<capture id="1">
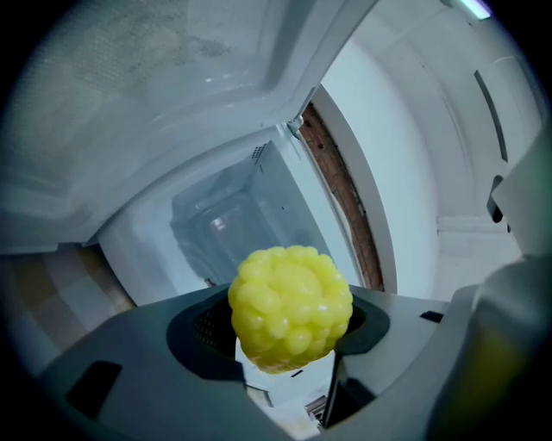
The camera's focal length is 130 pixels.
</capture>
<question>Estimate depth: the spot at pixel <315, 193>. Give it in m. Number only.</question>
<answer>0.130</answer>
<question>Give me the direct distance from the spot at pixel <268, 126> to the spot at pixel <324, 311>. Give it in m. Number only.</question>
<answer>0.144</answer>
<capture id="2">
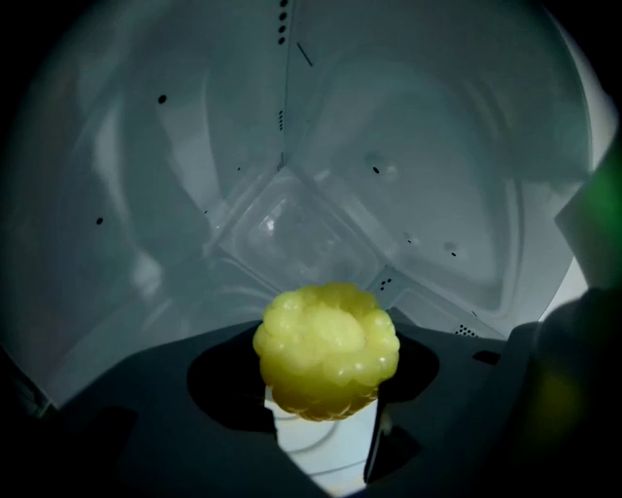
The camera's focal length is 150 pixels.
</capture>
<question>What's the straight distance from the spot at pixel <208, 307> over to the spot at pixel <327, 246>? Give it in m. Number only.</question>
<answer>0.199</answer>
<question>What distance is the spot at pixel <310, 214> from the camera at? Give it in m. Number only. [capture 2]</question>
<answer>0.242</answer>
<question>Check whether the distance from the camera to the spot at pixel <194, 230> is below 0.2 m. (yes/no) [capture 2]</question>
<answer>Yes</answer>
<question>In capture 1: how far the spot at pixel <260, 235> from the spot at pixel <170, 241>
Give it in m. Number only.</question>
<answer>0.234</answer>
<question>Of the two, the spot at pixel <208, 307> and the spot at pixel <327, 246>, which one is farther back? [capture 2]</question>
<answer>spot at pixel <327, 246></answer>
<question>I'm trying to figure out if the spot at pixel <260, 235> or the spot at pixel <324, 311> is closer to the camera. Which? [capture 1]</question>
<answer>spot at pixel <324, 311></answer>
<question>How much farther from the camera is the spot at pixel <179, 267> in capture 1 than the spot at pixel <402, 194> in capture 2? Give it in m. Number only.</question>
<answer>0.046</answer>
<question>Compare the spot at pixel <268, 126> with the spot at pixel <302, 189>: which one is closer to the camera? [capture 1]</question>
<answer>spot at pixel <268, 126></answer>
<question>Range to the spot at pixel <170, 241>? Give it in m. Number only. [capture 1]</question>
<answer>0.179</answer>
